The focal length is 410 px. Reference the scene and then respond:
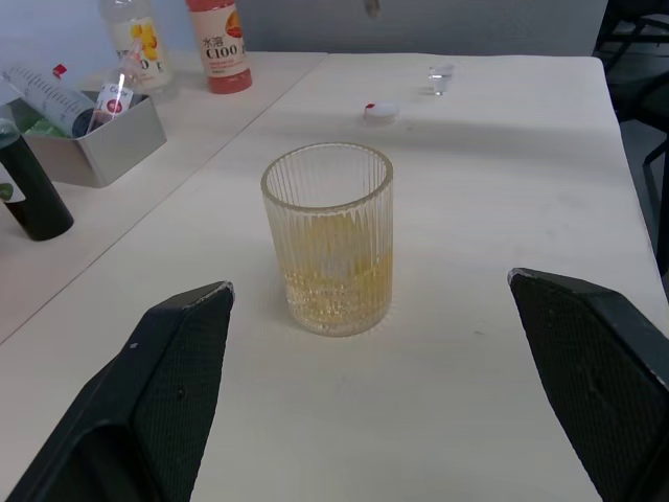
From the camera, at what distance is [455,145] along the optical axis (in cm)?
40.9

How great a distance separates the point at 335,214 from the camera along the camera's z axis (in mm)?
193

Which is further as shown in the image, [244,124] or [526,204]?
[244,124]

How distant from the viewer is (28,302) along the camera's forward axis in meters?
0.301

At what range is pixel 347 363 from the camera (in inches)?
9.36

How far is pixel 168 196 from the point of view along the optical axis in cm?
39.3

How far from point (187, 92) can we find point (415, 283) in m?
0.483

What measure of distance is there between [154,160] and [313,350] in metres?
0.313

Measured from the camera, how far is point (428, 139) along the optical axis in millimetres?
424

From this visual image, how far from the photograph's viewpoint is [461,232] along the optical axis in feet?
1.022

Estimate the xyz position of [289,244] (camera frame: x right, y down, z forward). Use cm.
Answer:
(-2.2, -0.4, 21.4)

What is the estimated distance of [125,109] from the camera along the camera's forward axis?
0.416 m

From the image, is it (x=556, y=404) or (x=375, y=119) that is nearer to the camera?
(x=556, y=404)

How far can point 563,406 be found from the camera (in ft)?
0.260

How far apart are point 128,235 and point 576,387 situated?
0.355 metres

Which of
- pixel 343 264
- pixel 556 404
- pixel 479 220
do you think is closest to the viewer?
pixel 556 404

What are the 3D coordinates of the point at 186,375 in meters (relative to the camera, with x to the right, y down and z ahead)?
(-0.025, 0.022, 0.072)

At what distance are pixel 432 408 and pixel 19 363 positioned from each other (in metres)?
0.254

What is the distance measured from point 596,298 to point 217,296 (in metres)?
0.075

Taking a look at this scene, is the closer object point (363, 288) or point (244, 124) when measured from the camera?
point (363, 288)

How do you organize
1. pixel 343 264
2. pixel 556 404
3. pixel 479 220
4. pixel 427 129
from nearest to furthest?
1. pixel 556 404
2. pixel 343 264
3. pixel 479 220
4. pixel 427 129

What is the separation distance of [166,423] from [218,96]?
575 millimetres

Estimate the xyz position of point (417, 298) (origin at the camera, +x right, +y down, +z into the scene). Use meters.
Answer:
(0.055, 0.030, 0.268)
